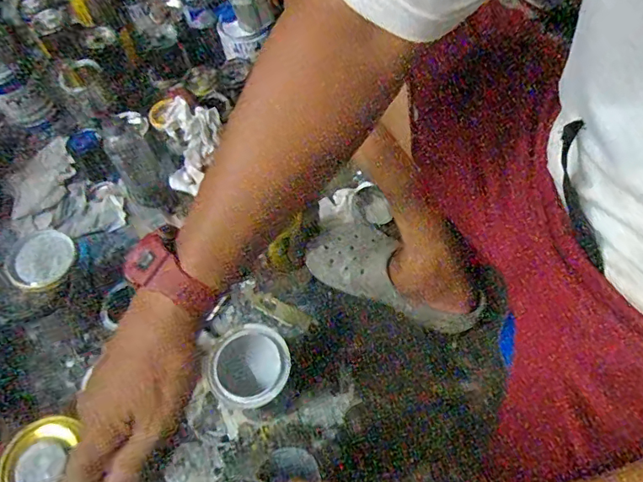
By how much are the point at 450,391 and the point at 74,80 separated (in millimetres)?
814

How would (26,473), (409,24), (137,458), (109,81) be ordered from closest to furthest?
(409,24), (137,458), (26,473), (109,81)

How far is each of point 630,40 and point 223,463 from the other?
0.663 metres

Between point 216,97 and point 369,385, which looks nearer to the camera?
point 369,385

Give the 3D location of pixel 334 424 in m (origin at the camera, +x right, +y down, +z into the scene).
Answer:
(0.020, 0.265, 0.695)

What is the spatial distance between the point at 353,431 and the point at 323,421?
47 mm

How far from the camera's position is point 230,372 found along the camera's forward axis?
0.629 metres

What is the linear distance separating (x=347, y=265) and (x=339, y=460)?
0.280 m

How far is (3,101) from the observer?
90.2 cm

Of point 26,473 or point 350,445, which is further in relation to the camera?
point 350,445

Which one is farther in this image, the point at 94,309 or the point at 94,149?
the point at 94,149

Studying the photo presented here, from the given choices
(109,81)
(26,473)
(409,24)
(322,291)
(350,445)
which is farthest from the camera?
(109,81)

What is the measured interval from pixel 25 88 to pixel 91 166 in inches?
7.53

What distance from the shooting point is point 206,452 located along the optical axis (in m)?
0.677

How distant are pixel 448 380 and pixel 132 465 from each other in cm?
46.3

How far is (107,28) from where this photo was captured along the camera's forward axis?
89.5 centimetres

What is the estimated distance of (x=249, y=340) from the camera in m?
0.639

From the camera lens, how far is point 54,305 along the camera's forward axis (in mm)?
671

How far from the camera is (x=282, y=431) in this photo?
0.696 meters

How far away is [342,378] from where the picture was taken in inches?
28.69

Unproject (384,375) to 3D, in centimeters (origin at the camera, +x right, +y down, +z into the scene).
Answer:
(9.4, 19.9, 71.4)

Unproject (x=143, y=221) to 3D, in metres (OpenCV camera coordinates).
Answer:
(-0.314, -0.035, 0.851)

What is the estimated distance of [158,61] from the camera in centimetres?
91.6
